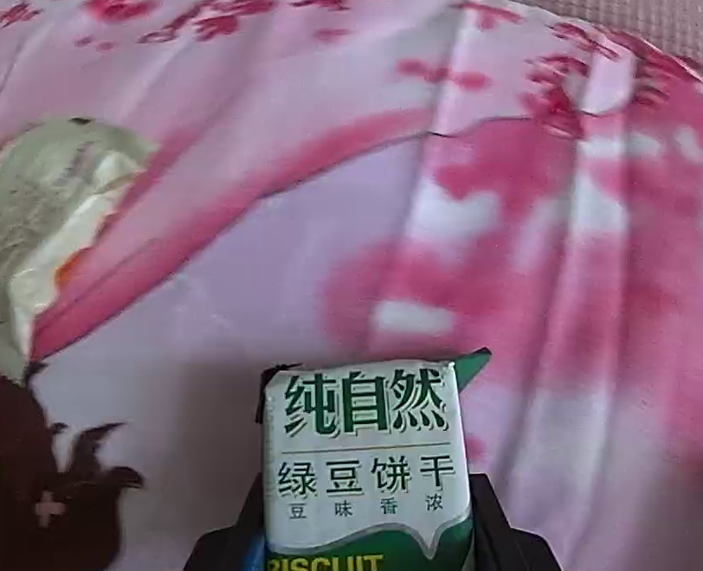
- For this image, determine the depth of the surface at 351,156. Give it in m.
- 0.161 m from the camera.
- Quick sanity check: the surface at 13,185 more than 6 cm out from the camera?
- Yes.
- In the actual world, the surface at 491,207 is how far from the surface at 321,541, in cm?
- 10.3 cm or so.
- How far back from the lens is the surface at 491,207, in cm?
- Close to 14.9 cm.
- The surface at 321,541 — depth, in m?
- I'd say 0.090 m.
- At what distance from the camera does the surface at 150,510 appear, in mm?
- 118 mm.
